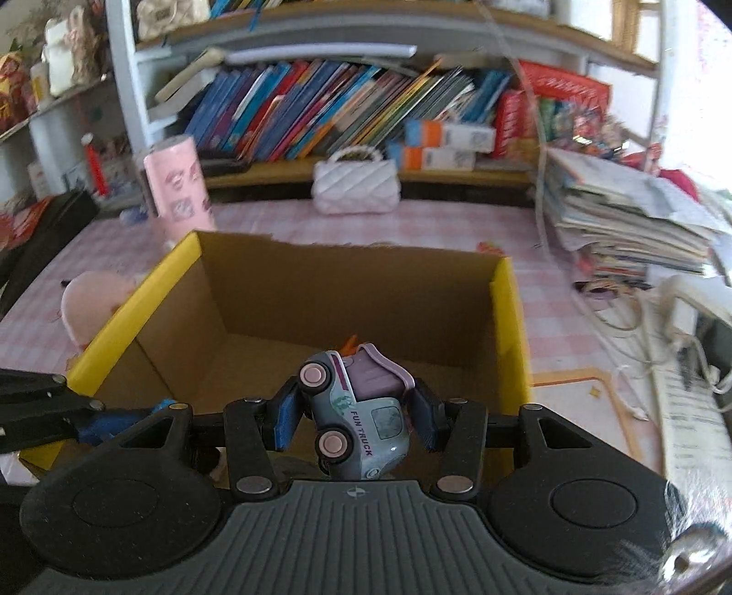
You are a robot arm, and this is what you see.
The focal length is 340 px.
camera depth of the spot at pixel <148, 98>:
18 inches.
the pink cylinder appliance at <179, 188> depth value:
14 inches.
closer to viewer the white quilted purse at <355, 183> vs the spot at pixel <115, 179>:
The white quilted purse at <355, 183>.
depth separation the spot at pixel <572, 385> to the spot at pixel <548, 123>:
10 inches.
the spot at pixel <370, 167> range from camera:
19 inches.
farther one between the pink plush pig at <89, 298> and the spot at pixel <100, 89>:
The spot at pixel <100, 89>.
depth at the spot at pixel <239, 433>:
3 inches.
